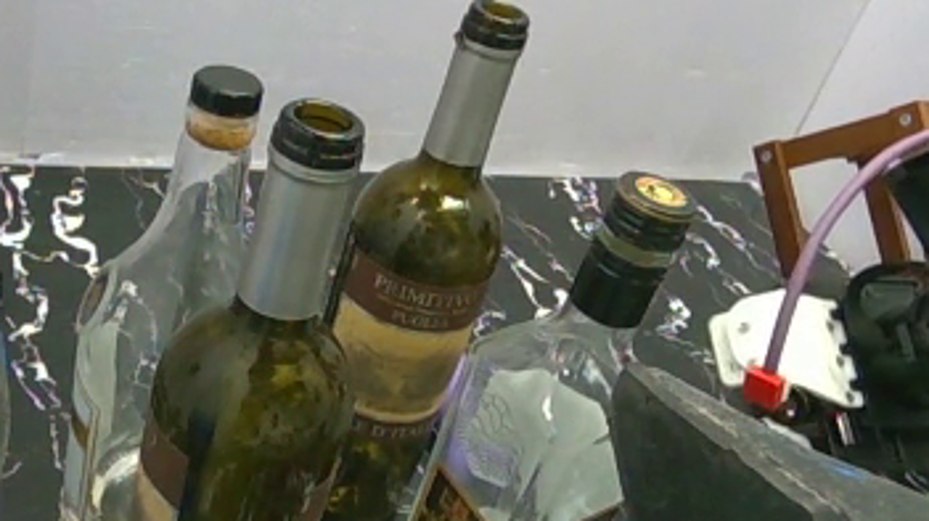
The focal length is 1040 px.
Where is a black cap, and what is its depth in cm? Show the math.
Position in the image: (226, 93)
Edge pixels: (191, 85), (261, 97)
Apparent size = √((261 - 191)² + (97 - 85)²) = 71 px
Actual size ≈ 2.8 cm
Depth = focal length × actual size / apparent size = 1040 × 2.8 / 71 = 41.0 cm
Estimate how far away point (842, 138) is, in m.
0.683
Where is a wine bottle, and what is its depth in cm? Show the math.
Position in the image: (250, 405)
Edge pixels: (152, 393), (338, 446)
Apparent size = √((338 - 152)² + (446 - 393)²) = 193 px
Actual size ≈ 6.9 cm
Depth = focal length × actual size / apparent size = 1040 × 6.9 / 193 = 37.2 cm
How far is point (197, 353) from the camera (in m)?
0.358
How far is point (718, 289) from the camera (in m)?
0.892
